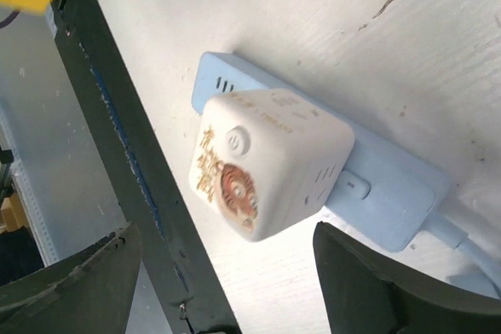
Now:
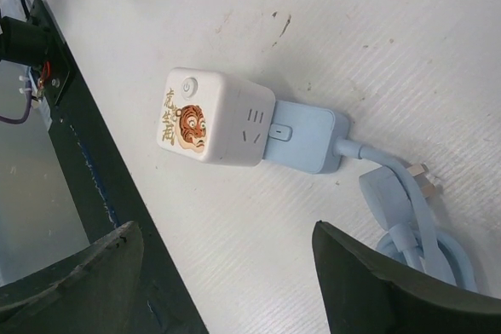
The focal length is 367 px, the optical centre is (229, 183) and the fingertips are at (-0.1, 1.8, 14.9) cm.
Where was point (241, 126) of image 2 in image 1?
[305, 192]
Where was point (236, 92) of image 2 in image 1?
[304, 166]
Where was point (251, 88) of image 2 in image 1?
[325, 145]
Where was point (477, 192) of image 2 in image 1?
out of view
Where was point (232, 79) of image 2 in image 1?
[301, 148]
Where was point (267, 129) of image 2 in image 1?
[335, 178]
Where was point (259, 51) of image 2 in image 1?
[337, 31]
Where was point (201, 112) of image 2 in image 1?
[252, 183]
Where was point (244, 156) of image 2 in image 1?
[302, 217]
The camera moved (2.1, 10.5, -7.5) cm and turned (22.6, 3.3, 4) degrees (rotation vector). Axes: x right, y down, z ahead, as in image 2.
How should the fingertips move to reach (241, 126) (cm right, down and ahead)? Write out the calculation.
Same point in image 1: (305, 192)
Lens distortion: small
Without the rotation = (305, 192) rotated by (-22.6, -3.3, -4) degrees = (295, 340)
Disparity in y = 340 - 126 = 214 px
Pixels from centre = 340 - 183 = 157 px
Depth = (focal length * move down - pixels from centre * move ahead) / disparity = (367 * 10.5 - 157 * (-7.5)) / 214 = (3853.5 - (-1177.5)) / 214 = 5031 / 214 = 23.5 cm
Right of the camera = (x - centre x) * depth / focal length = (241 - 229) * 23.5 / 367 = 0.8 cm
Down from the camera = (y - centre y) * depth / focal length = (126 - 183) * 23.5 / 367 = -3.6 cm
Offset = (right, down, depth) - fingertips = (0.8, -3.6, 23.5) - (-0.1, 1.8, 14.9) = (0.9, -5.4, 8.6) cm
Would the fingertips close on that exact spot? no
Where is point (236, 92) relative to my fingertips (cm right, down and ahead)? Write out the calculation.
Same point in image 1: (304, 166)
Lens distortion: small
Without the rotation = (304, 166) rotated by (-22.6, -3.3, -4) degrees = (290, 311)
Disparity in y = 311 - 92 = 219 px
Pixels from centre = 311 - 183 = 128 px
Depth = (focal length * move down - pixels from centre * move ahead) / disparity = (367 * 10.5 - 128 * (-7.5)) / 219 = (3853.5 - (-960)) / 219 = 4813.5 / 219 = 22.0 cm
Right of the camera = (x - centre x) * depth / focal length = (236 - 229) * 22.0 / 367 = 0.4 cm
Down from the camera = (y - centre y) * depth / focal length = (92 - 183) * 22.0 / 367 = -5.5 cm
Offset = (right, down, depth) - fingertips = (0.4, -5.5, 22.0) - (-0.1, 1.8, 14.9) = (0.5, -7.3, 7.1) cm
Would the fingertips close on that exact spot? no
